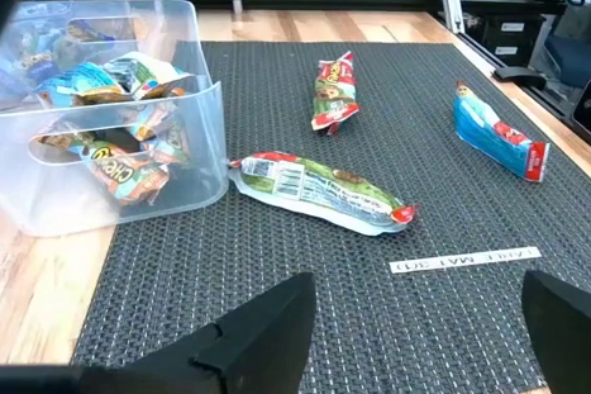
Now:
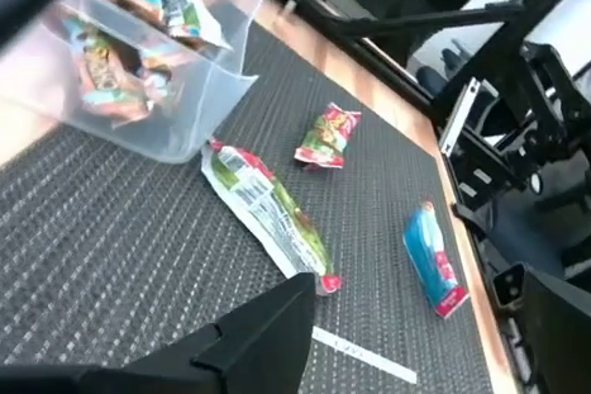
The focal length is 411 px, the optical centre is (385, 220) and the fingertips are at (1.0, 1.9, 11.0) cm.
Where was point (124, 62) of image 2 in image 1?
[126, 148]
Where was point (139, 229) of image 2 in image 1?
[220, 269]
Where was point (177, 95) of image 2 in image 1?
[183, 145]
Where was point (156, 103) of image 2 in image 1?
[169, 163]
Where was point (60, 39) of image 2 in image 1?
[75, 162]
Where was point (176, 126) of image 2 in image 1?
[200, 170]
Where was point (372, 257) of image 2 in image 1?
[437, 170]
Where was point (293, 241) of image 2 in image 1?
[348, 200]
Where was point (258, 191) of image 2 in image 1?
[295, 178]
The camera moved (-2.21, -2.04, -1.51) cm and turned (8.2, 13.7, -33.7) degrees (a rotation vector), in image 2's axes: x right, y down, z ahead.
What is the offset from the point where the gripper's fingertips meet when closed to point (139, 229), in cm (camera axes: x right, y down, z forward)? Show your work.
In image 1: (220, 269)
Lens distortion: small
Without the rotation = (220, 269) rotated by (-8.2, -13.7, 33.7) degrees = (76, 190)
Shift in x = 76 - 139 = -63 px
Pixels from centre = 76 - 385 = -309 px
Depth = (focal length × move right - pixels from centre × move ahead) / shift = (411 × (-2.21) - (-309) × (-1.51)) / (-63) = (-908.31 - 466.59) / (-63) = -1374.9 / (-63) = 21.8 cm
Right of the camera = (x - centre x) × depth / focal length = (139 - 385) × 21.8 / 411 = -13.0 cm
Down from the camera = (y - centre y) × depth / focal length = (229 - 220) × 21.8 / 411 = 0.5 cm
From the fingertips = (right, down, depth) - fingertips = (-13.0, 0.5, 21.8) - (1.0, 1.9, 11.0) = (-14.0, -1.4, 10.8) cm
If I closed now, would that point be between the fingertips? no
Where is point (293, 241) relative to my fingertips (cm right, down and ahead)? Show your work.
In image 1: (348, 200)
Lens distortion: small
Without the rotation = (348, 200) rotated by (-8.2, -13.7, 33.7) degrees = (252, 209)
Shift in x = 252 - 293 = -41 px
Pixels from centre = 252 - 385 = -133 px
Depth = (focal length × move right - pixels from centre × move ahead) / shift = (411 × (-2.21) - (-133) × (-1.51)) / (-41) = (-908.31 - 200.83) / (-41) = -1109.14 / (-41) = 27.1 cm
Right of the camera = (x - centre x) × depth / focal length = (293 - 385) × 27.1 / 411 = -6.1 cm
Down from the camera = (y - centre y) × depth / focal length = (241 - 220) × 27.1 / 411 = 1.4 cm
From the fingertips = (right, down, depth) - fingertips = (-6.1, 1.4, 27.1) - (1.0, 1.9, 11.0) = (-7.1, -0.5, 16.1) cm
If I closed now, would that point be between the fingertips? no
